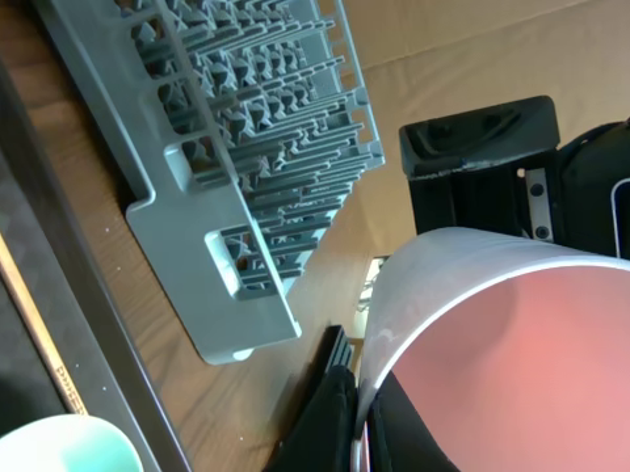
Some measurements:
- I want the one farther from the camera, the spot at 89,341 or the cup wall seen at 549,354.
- the spot at 89,341
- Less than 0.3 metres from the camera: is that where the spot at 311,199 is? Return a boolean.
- false
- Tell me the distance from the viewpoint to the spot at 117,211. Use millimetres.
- approx. 343 millimetres
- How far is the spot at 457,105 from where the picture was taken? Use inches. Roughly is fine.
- approx. 31 inches
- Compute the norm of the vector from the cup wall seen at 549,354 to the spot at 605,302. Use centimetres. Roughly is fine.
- approx. 3 centimetres
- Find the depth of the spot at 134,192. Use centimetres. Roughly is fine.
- approx. 35 centimetres
